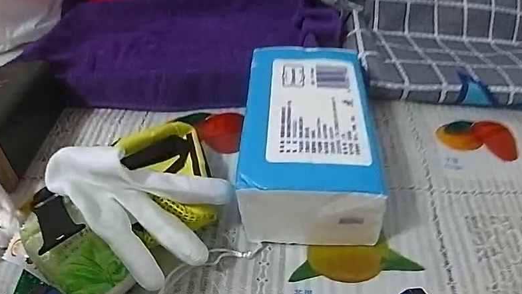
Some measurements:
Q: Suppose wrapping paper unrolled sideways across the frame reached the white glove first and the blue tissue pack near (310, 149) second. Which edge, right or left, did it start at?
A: left
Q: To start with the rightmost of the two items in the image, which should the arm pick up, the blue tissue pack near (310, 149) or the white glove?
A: the blue tissue pack
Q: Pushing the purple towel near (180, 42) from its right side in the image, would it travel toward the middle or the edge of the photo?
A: the edge
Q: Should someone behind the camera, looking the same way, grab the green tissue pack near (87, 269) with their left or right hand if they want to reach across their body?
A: right
